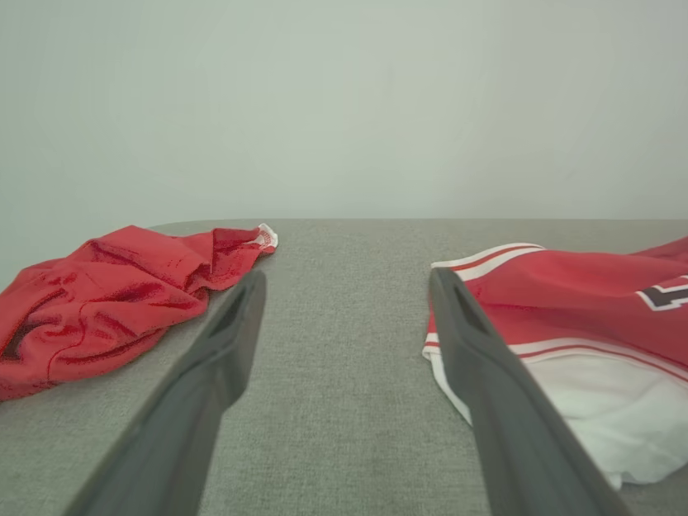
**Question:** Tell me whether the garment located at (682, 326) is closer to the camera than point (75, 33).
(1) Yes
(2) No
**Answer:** 1

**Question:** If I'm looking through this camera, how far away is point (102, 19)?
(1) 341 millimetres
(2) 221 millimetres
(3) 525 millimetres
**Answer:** 3

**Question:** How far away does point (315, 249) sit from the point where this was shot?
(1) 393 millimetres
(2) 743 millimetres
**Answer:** 1

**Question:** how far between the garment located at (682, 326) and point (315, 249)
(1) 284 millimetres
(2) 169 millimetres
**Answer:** 1

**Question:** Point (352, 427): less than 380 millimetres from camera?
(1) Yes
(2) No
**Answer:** 1

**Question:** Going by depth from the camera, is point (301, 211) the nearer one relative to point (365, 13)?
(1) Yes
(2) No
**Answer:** 2

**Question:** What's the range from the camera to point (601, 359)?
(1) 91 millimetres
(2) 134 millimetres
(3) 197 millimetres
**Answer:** 3

